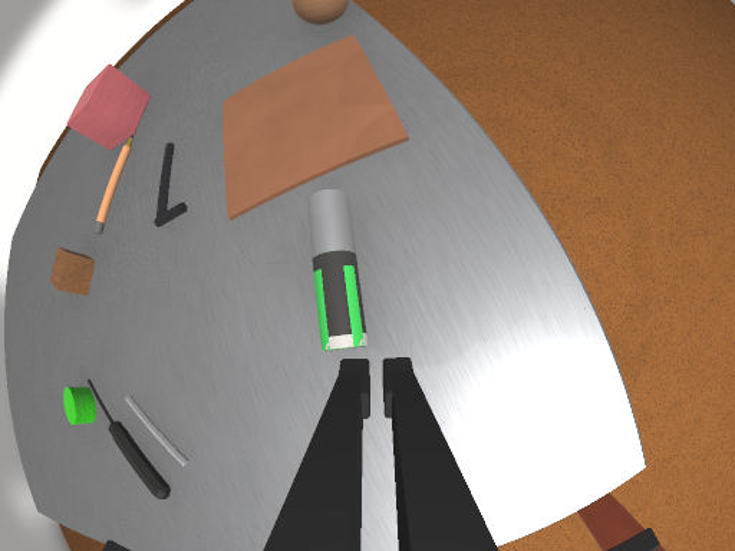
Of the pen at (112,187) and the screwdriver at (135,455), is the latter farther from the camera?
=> No
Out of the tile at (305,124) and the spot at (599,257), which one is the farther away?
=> Looks like the spot at (599,257).
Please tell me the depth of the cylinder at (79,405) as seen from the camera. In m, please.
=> Approximately 0.159 m.
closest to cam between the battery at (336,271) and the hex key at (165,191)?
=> Looks like the battery.
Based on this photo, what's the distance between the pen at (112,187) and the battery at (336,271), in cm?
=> Just about 25.6 cm.
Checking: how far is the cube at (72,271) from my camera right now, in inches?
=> The cube at (72,271) sits about 7.2 in away.
